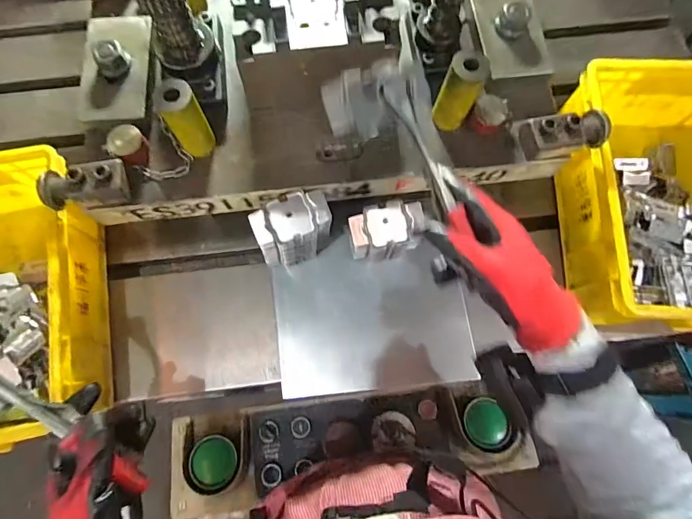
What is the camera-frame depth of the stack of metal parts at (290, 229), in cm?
55.7
